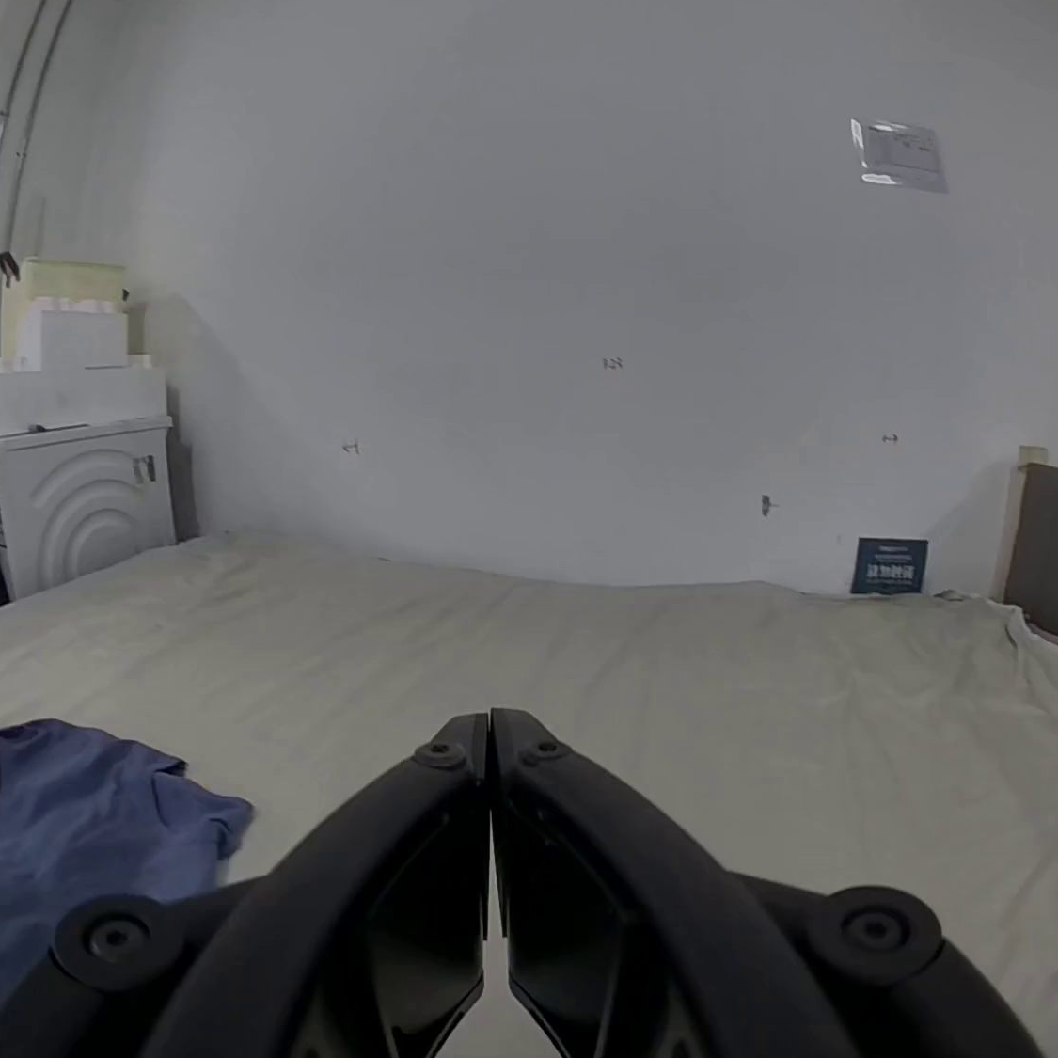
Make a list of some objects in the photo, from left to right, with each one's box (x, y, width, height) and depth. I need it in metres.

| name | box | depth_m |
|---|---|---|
| white foam box | [14, 297, 116, 73] | 1.003 |
| dark blue book | [851, 538, 76, 56] | 0.965 |

